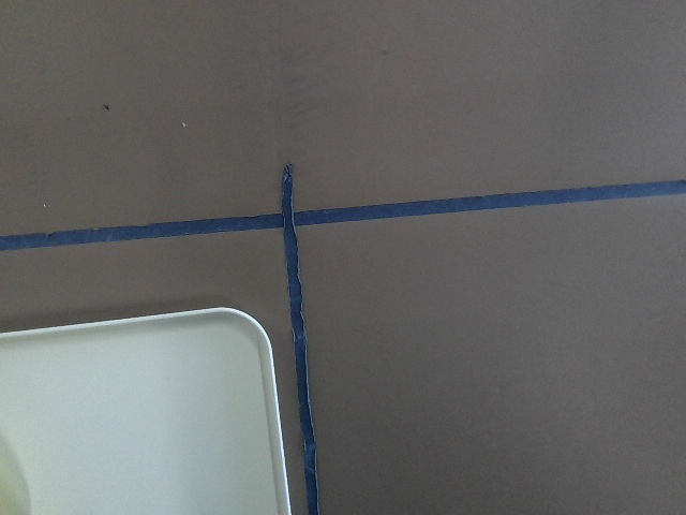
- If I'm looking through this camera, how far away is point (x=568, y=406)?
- I'd say 37.1 centimetres.
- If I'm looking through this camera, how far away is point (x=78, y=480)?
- I'd say 35.4 centimetres.
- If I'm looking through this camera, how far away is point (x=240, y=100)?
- I'd say 34.8 centimetres.
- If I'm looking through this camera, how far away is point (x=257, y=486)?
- I'd say 35.9 centimetres.
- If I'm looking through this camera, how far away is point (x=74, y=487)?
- I'd say 35.4 centimetres.
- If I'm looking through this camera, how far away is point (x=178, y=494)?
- I'd say 35.8 centimetres.
